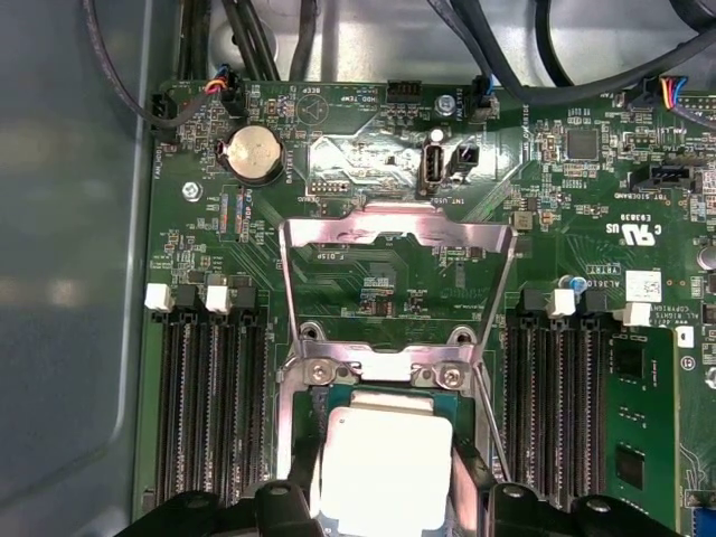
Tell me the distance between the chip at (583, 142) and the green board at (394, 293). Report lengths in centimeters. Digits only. 9.1
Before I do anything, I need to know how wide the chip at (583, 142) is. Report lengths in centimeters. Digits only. 1.2
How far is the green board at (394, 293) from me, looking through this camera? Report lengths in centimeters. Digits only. 16.3
